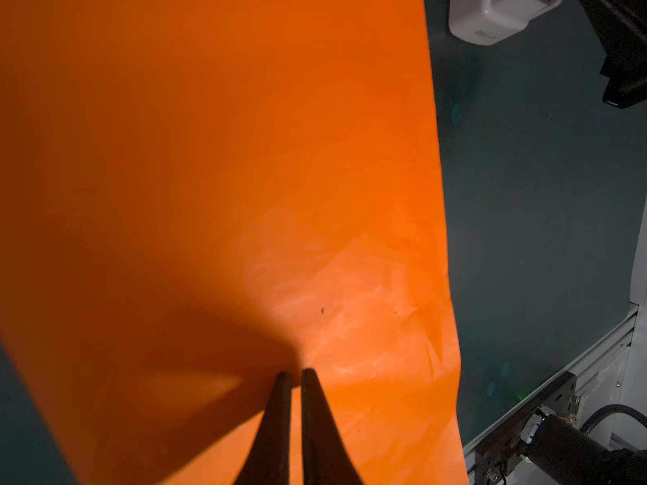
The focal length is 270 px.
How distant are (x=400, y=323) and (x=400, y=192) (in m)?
0.051

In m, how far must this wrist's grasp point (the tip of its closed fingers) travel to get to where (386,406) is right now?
0.045

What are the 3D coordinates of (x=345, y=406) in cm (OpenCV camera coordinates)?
(0.8, 5.8, 10.6)

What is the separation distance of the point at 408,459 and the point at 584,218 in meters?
0.350

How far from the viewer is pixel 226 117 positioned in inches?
2.67

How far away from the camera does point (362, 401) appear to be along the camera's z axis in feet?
0.359

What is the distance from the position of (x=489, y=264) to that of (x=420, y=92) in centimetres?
21.6

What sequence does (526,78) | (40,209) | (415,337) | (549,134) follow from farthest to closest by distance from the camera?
(549,134) > (526,78) > (415,337) > (40,209)

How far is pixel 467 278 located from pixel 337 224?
0.676ft

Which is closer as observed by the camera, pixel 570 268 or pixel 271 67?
pixel 271 67

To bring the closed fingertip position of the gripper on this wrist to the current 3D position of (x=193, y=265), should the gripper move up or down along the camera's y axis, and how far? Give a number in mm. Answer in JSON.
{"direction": "up", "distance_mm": 43}

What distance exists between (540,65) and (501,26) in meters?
0.095

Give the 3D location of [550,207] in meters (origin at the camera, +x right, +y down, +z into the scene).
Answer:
(0.227, -0.034, 0.298)

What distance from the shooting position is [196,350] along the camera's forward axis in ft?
0.262

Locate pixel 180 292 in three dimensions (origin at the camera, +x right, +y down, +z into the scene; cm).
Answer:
(-4.1, 1.3, 7.4)

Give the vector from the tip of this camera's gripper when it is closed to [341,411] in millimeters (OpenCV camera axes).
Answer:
(16, 11, 9)

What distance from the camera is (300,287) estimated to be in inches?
3.58

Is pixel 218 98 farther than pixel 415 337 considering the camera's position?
No

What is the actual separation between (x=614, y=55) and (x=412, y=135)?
145mm

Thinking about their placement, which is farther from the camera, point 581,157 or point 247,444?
point 581,157

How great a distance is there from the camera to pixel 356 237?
0.097m

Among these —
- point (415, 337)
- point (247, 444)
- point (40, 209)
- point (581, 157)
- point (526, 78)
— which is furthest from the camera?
point (581, 157)

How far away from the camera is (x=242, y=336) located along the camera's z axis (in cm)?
8.5

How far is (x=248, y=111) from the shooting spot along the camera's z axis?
0.070 m

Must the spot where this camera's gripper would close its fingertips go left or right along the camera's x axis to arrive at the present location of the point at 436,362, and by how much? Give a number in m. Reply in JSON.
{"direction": "right", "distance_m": 0.060}

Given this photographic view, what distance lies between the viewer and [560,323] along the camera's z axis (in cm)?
37.3

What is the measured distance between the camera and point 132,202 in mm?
63
